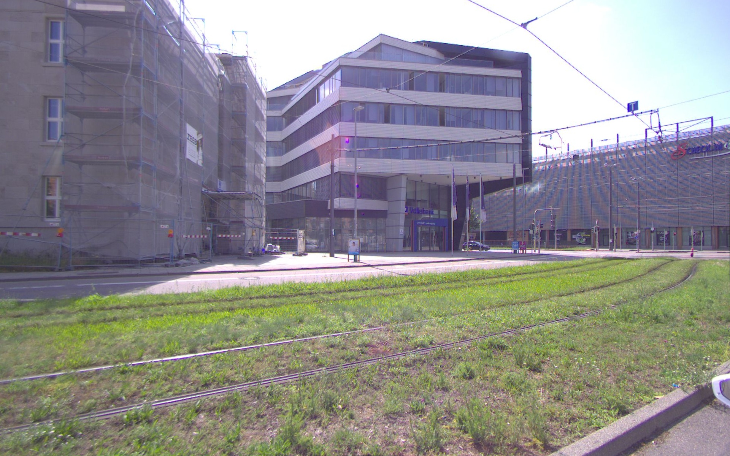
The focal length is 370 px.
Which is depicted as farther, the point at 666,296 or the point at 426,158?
the point at 426,158

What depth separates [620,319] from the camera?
654 centimetres

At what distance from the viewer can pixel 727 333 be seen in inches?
212

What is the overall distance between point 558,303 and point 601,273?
25.4ft

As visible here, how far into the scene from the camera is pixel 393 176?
42001 millimetres

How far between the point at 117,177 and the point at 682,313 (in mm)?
20577

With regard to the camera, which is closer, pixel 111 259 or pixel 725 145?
pixel 111 259

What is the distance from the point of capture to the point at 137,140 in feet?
51.9

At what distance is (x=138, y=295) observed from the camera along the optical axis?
8.42 meters

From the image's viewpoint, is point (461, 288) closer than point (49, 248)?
Yes

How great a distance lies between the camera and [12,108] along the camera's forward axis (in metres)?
16.9

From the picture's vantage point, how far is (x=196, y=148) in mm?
22425

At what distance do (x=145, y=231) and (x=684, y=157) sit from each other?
96.8 meters

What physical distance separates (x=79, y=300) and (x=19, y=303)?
3.34ft

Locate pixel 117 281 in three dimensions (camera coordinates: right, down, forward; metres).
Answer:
(-7.76, 1.51, 11.62)

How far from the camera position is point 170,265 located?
15.8 metres

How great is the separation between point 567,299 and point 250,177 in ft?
86.8

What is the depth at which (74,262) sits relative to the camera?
47.7 feet

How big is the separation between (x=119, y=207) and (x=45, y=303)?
383 inches

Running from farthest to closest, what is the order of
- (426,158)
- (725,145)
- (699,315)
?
1. (725,145)
2. (426,158)
3. (699,315)

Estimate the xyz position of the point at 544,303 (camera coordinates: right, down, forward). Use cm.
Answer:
(365, 145, 774)

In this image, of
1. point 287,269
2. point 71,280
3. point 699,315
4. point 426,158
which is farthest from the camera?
point 426,158

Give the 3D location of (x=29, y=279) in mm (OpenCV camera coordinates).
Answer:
(-10585, 1470, 11698)
